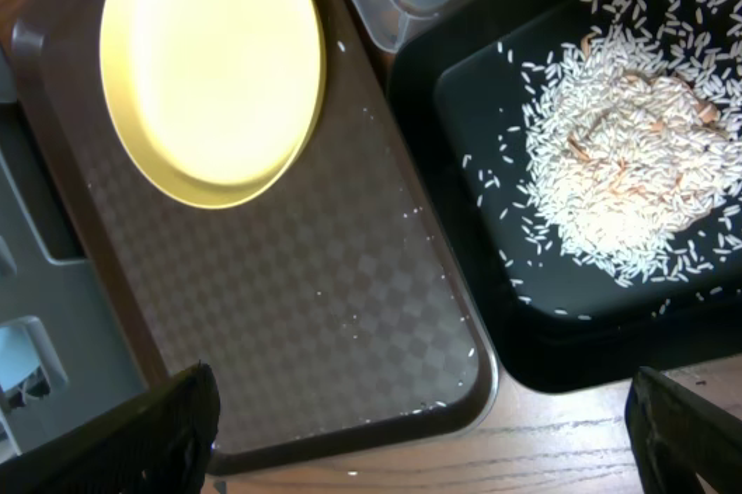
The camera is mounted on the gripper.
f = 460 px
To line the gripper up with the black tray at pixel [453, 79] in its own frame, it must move 5 centimetres up.
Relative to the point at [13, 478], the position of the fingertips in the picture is higher.
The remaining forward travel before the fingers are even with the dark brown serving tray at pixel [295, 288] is 20 centimetres.
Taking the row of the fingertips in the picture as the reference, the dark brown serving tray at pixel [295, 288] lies above it.
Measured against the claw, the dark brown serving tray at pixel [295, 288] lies left.
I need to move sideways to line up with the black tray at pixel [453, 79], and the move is 2 centimetres to the right.
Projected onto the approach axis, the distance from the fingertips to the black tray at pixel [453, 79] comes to 19 centimetres.
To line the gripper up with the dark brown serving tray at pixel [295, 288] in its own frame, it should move 9 centimetres to the left and 9 centimetres down.
